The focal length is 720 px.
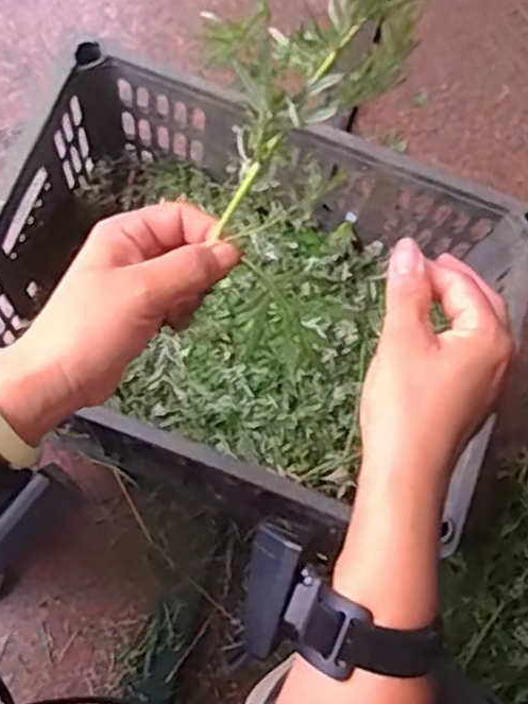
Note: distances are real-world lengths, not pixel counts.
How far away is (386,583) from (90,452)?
1.715ft

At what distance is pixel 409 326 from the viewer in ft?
1.108

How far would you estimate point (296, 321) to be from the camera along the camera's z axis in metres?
0.701

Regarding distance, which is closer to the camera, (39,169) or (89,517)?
(39,169)

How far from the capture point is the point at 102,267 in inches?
12.73

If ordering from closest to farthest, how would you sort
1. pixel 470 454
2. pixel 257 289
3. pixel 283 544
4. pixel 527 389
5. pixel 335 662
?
pixel 335 662 → pixel 283 544 → pixel 470 454 → pixel 257 289 → pixel 527 389

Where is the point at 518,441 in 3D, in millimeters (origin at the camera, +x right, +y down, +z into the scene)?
(292, 104, 842)

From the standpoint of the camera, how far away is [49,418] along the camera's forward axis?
331mm

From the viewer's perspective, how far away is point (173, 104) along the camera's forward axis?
2.162 feet

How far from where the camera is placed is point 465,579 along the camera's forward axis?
2.617 ft

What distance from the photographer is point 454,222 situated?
68.8cm

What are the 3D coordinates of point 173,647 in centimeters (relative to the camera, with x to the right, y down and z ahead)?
(-9.5, 31.2, 73.9)

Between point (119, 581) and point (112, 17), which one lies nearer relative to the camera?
point (119, 581)

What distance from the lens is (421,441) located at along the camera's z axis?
323mm

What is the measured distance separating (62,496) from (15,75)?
0.514 meters

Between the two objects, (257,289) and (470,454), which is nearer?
(470,454)

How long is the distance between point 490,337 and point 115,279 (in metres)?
0.170

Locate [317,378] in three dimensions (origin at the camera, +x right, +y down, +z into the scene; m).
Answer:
(0.050, 0.026, 0.697)

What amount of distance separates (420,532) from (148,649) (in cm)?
51.3

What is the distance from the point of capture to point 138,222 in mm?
340

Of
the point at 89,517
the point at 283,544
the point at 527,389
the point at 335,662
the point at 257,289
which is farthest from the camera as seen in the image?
the point at 527,389

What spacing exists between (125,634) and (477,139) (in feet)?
2.383

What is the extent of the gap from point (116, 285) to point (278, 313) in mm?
383
